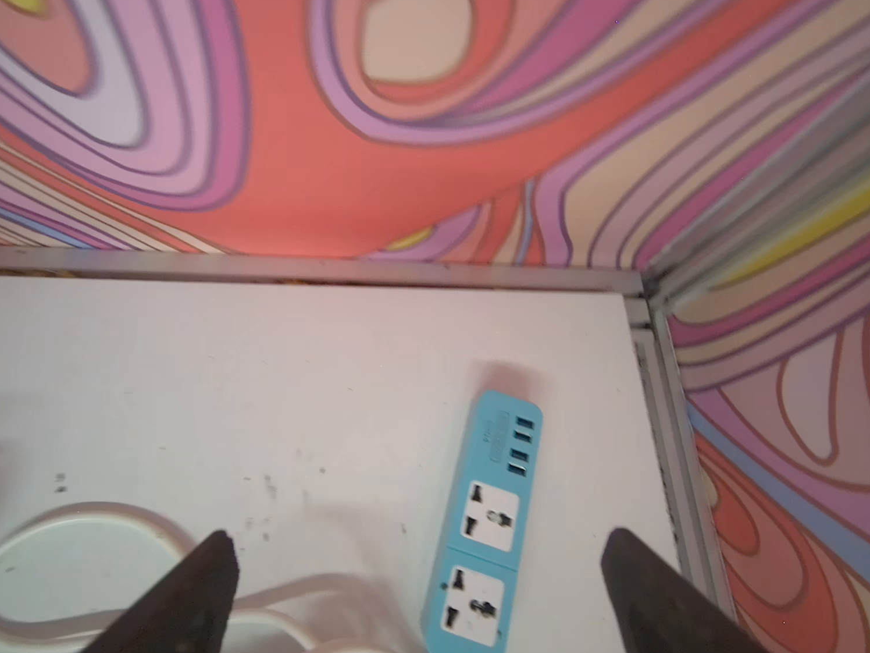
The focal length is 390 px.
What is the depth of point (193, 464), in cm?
28.9
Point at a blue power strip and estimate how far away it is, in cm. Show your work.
Position in the image: (468, 609)
Edges: (444, 525), (523, 539)
Size in the image = √((523 − 444)² + (539 − 525)²) = 80 px
Physical size ≈ 5.4 cm
Distance = focal length × physical size / size in the image = 390 × 5.4 / 80 = 26.3 cm
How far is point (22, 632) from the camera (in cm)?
24.7
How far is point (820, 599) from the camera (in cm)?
24.1
